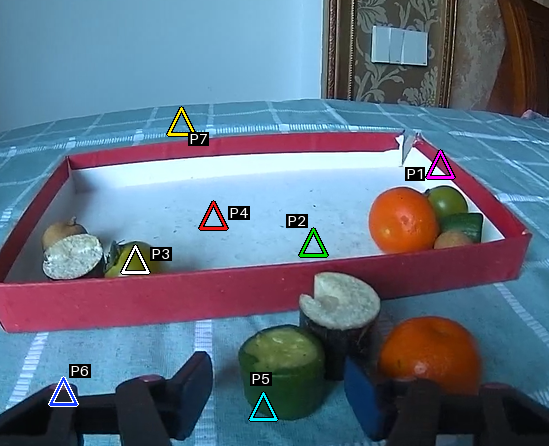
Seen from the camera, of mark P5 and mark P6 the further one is mark P5.
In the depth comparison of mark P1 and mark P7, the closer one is mark P1.
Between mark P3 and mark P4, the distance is 10.9 centimetres.
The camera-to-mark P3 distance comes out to 19.1 centimetres.
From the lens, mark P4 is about 29.5 centimetres away.
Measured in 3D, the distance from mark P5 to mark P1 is 27.0 centimetres.
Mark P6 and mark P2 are 20.2 centimetres apart.
